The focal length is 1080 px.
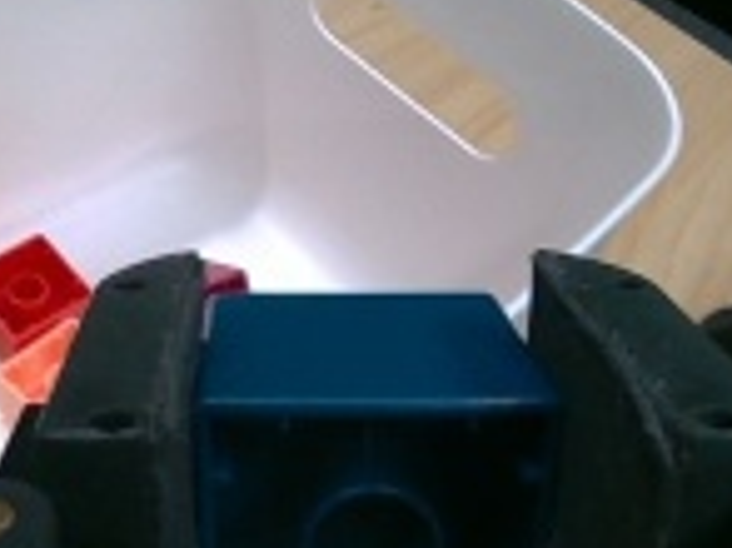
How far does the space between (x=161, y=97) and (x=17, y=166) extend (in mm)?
59

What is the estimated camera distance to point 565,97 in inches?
11.66

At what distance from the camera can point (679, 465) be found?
7.5cm

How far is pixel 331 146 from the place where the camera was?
371mm

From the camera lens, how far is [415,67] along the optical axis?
48.6cm

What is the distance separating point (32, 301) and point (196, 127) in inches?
3.92

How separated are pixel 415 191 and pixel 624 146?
0.087 m

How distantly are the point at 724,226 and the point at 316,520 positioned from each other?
408 millimetres

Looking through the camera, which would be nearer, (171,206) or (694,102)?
(171,206)

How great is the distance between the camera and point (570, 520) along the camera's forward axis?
9.3 centimetres

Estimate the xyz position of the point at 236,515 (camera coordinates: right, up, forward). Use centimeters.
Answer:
(-1.1, -2.1, 9.2)

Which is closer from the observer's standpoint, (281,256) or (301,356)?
(301,356)

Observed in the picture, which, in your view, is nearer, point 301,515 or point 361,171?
point 301,515

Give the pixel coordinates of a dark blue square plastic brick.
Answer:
(366, 510)

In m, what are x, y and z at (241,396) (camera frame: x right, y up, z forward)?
(-0.011, -0.010, 0.090)

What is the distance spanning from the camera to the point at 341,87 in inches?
13.92

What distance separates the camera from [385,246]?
1.219 feet

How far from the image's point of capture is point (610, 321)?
9.1cm
